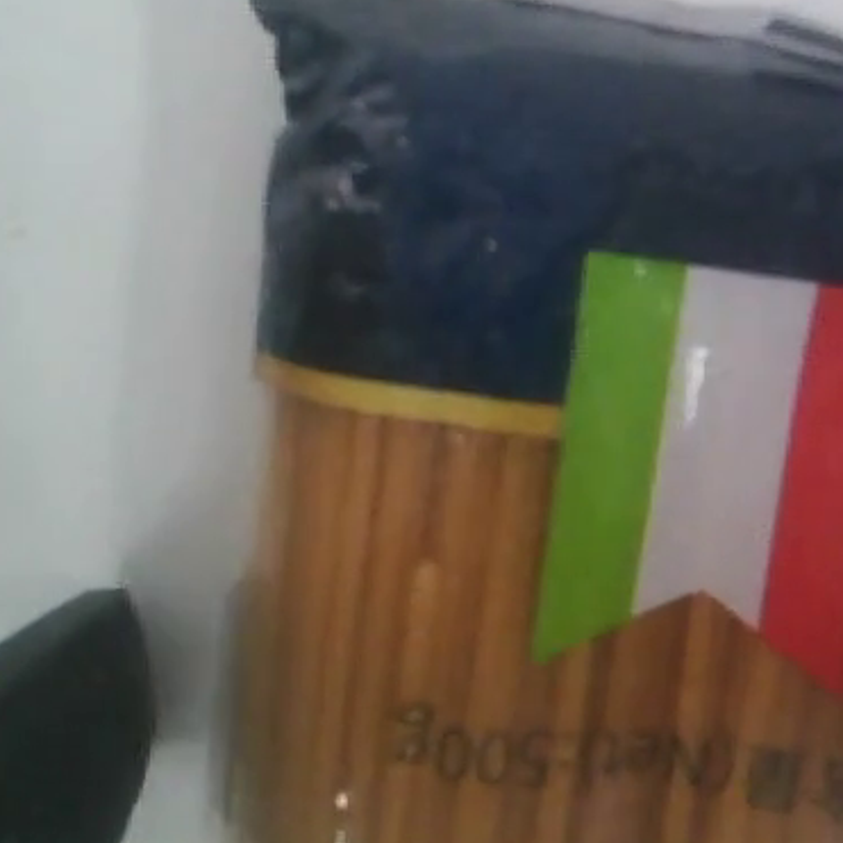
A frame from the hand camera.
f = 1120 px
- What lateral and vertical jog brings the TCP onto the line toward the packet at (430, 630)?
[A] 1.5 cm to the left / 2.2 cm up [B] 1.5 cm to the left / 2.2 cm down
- A
